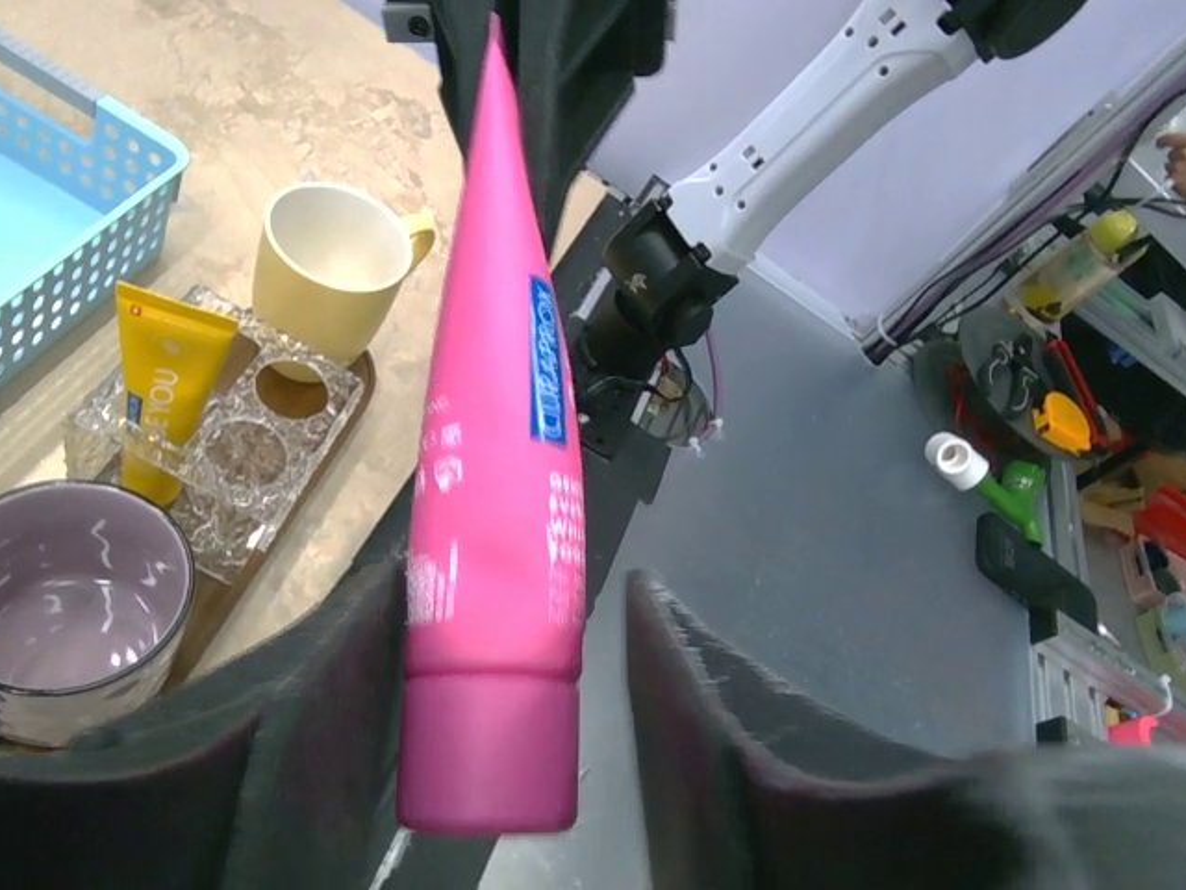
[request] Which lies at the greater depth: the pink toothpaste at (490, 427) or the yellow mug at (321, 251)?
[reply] the yellow mug
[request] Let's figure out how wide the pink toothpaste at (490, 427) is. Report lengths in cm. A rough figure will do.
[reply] 3cm
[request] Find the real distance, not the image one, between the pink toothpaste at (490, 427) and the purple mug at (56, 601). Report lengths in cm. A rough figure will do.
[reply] 33cm
